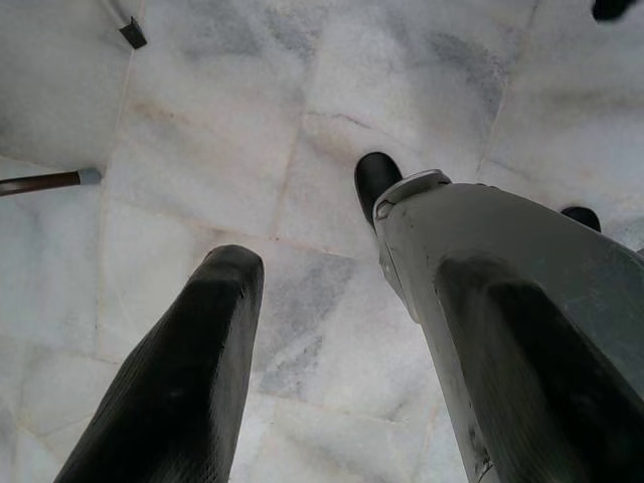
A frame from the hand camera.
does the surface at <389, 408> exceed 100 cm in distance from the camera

no

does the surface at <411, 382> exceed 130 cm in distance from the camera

no

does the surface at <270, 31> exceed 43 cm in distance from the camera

yes

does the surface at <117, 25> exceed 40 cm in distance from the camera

yes

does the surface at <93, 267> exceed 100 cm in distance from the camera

no

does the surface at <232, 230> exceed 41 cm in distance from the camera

yes

